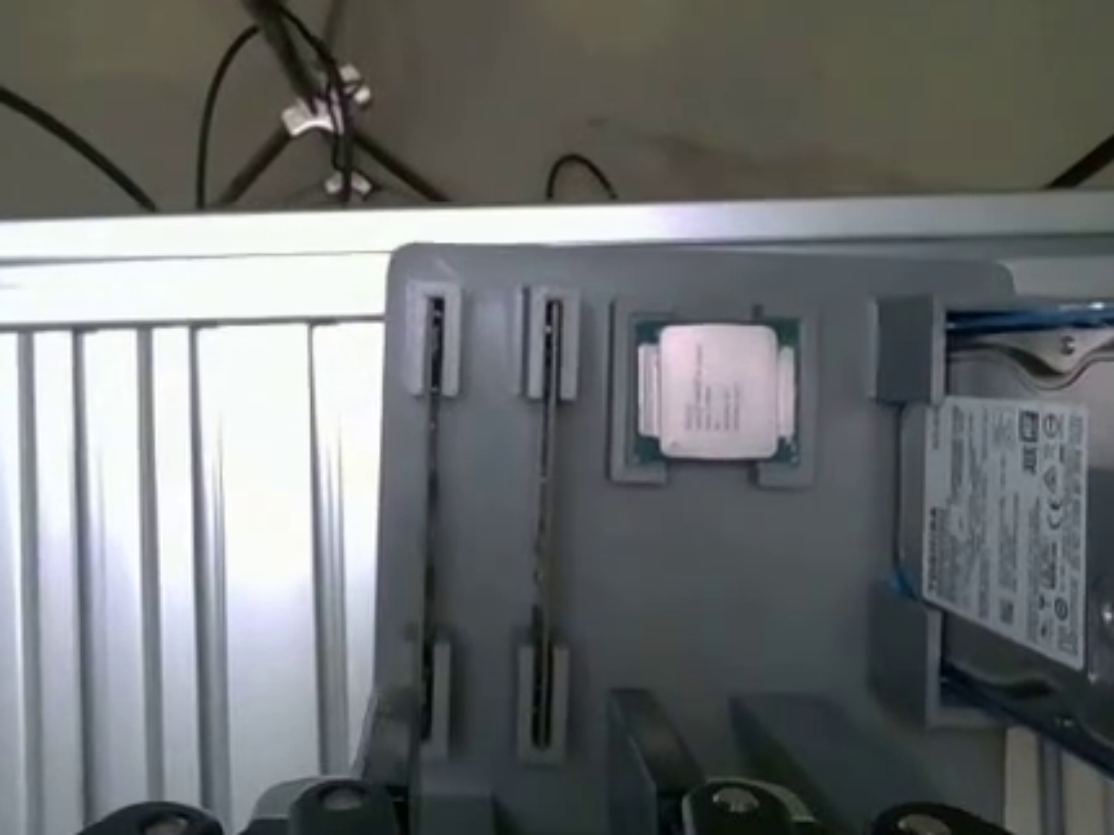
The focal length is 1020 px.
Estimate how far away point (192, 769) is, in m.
0.335
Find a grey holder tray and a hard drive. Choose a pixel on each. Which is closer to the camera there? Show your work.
Grey holder tray: at (693, 559), depth ≈ 32.9 cm
Hard drive: at (1055, 533), depth ≈ 24.4 cm
Depths: 24.4 < 32.9
Answer: hard drive
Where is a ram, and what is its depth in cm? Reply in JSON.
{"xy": [546, 523], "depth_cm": 32.1}
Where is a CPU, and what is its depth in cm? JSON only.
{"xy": [722, 394], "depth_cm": 31.8}
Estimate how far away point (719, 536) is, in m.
0.330
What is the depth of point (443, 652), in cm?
31.0
